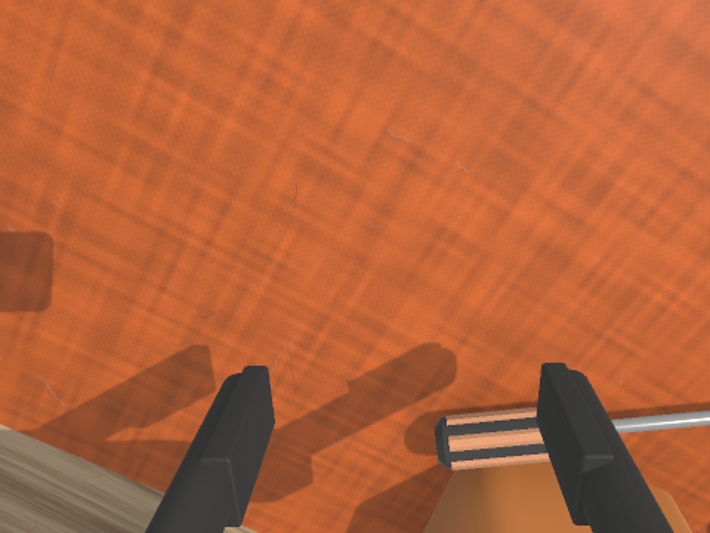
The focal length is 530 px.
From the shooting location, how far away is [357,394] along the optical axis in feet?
0.701

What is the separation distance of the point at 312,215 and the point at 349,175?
0.019 meters

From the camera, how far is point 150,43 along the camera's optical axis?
0.549ft

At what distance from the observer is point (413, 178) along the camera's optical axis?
0.579 feet

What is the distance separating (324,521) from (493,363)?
11.1 cm

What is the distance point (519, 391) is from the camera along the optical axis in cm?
20.7

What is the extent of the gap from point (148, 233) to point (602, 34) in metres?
0.162

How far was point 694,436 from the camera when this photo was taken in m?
0.209

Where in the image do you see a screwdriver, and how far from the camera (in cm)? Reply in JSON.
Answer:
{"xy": [525, 444], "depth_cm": 19.3}

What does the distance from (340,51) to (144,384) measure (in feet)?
0.492

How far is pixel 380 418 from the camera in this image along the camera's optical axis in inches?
8.57

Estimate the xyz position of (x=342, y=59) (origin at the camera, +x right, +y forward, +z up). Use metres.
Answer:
(-0.004, 0.164, 0.063)

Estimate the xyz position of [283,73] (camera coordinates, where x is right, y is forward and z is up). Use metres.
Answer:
(-0.022, 0.167, 0.060)

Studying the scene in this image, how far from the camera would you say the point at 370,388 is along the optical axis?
0.696 ft

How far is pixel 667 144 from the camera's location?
0.539ft
